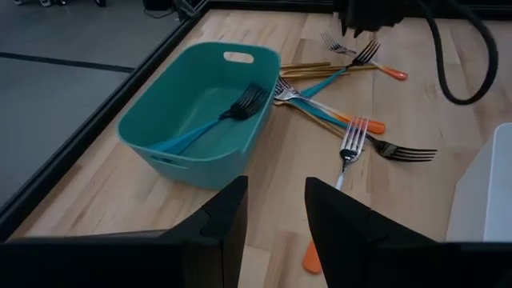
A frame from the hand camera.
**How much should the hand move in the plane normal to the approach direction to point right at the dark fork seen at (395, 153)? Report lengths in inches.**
right by 6.3; down by 2.4

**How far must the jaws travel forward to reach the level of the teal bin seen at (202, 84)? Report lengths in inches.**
12.9

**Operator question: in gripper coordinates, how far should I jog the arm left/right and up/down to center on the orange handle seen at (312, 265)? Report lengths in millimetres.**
right by 42; down by 137

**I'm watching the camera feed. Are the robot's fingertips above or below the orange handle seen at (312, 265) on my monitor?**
Above

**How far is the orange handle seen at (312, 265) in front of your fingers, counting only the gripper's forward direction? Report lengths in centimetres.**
9.8

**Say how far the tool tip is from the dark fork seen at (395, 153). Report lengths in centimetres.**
26.7

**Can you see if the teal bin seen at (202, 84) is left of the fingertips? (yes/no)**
Yes

